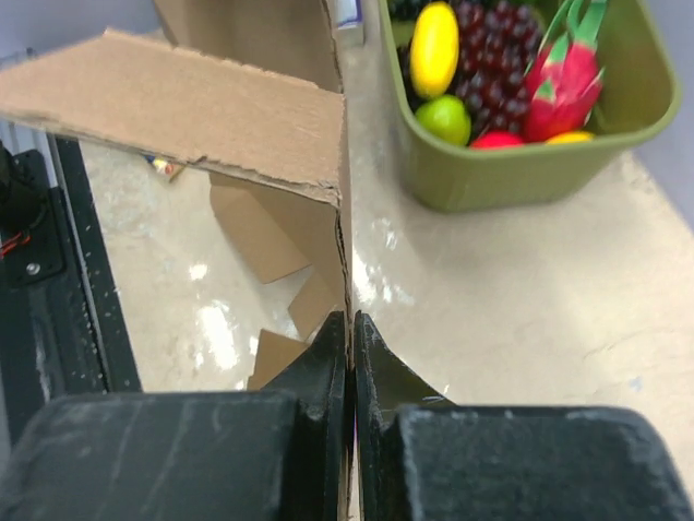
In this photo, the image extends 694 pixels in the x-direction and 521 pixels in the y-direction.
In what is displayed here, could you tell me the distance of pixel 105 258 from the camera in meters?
0.561

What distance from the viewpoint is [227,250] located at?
0.555 metres

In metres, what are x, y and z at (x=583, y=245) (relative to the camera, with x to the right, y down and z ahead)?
(0.299, -0.019, 0.533)

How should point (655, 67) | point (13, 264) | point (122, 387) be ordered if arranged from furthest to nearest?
point (13, 264), point (122, 387), point (655, 67)

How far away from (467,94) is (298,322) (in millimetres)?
336

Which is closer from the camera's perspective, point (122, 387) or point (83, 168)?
point (122, 387)

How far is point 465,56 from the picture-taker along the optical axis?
521mm

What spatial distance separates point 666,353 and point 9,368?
77.3cm

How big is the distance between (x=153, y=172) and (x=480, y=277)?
46.4 centimetres

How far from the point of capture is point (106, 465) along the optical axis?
0.031m

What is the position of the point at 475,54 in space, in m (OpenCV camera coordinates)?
(0.157, -0.252, 0.522)

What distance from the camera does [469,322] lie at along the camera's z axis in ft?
1.666

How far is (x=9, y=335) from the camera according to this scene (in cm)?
52.4

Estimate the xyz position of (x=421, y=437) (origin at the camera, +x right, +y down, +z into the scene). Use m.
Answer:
(0.006, 0.013, 0.032)

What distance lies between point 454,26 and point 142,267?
48.2cm

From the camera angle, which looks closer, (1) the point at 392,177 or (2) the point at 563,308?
(2) the point at 563,308

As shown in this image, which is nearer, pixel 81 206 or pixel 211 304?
pixel 211 304

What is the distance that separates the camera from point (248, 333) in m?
0.517

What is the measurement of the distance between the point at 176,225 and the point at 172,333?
0.474 ft

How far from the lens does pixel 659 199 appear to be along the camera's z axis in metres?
0.549

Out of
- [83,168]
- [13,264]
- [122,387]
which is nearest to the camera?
[122,387]

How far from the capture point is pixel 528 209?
55.4 centimetres

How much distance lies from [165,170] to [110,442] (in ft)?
1.987
